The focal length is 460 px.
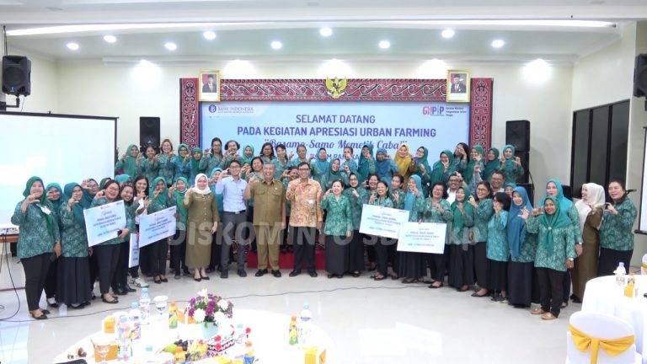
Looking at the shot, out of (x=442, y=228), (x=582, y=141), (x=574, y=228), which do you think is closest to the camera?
(x=574, y=228)

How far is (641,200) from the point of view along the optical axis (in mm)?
5180

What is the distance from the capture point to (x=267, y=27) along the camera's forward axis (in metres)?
6.73

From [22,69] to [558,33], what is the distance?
24.9 ft

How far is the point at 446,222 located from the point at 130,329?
3826 mm

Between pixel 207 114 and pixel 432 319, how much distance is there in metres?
6.05

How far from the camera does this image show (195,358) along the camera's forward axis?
7.76 feet

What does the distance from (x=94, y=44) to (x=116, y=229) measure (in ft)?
14.9

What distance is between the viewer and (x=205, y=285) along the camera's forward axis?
18.5 ft

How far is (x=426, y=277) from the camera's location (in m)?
6.07

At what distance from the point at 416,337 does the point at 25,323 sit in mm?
3696

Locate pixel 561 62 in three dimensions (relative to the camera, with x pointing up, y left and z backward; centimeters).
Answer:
(221, -442, -852)

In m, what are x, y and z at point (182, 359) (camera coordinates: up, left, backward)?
(-0.89, 0.71, -2.31)

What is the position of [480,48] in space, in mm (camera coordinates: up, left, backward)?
(2299, -2705, -7895)

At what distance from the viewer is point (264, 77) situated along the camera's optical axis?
8.83 m

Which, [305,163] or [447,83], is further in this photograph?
[447,83]

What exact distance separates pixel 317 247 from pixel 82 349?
4.23m

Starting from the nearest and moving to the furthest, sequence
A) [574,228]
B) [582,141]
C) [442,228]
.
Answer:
[574,228] < [442,228] < [582,141]

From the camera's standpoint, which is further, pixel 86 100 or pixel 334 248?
pixel 86 100

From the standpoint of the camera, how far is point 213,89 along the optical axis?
8.74 metres

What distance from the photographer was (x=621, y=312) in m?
3.16

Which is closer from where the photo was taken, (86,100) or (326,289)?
(326,289)

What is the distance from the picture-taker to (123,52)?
28.0 feet
